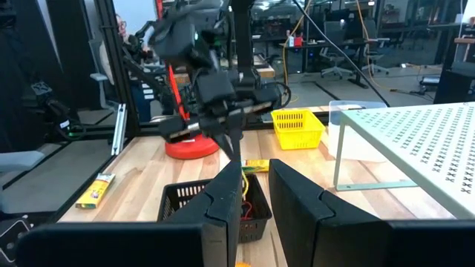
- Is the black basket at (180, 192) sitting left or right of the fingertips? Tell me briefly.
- left
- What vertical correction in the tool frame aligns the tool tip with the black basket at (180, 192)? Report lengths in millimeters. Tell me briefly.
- 182 millimeters down in the wrist view.
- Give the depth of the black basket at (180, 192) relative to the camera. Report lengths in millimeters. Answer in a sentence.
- It's roughly 405 millimeters from the lens.
